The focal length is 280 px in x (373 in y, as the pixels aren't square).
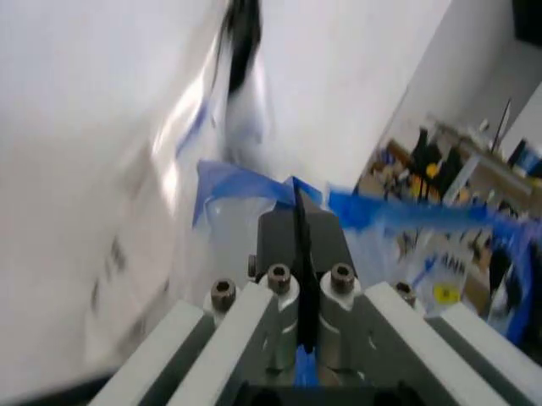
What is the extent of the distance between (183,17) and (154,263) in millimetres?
240

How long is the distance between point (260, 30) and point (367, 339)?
1.152ft

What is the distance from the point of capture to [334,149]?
648 mm

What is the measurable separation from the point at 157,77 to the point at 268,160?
0.801 ft

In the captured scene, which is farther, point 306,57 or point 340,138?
point 340,138

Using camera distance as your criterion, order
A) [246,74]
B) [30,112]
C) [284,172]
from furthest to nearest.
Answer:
[284,172] → [246,74] → [30,112]

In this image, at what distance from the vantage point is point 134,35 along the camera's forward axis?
0.31 metres

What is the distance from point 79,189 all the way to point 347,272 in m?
0.39

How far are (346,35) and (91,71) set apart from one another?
40.7 centimetres

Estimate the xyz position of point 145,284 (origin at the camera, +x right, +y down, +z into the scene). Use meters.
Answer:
(-0.172, 0.081, 0.378)

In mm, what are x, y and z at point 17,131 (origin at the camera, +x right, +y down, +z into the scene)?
(-270, -60, 291)

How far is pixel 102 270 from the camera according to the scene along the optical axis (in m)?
0.40

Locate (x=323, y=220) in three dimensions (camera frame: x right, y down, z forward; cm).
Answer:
(2.2, 0.4, 11.3)

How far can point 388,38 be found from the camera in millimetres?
563

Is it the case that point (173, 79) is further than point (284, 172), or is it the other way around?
point (284, 172)

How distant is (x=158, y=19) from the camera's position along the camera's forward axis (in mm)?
318

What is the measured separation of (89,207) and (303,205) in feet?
1.20

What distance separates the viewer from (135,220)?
376 millimetres

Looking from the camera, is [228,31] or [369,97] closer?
[228,31]

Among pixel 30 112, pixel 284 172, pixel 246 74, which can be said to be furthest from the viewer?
pixel 284 172

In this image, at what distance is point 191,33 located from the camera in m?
0.34

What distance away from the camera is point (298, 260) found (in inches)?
3.86

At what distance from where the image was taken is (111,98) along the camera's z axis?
32.8 centimetres
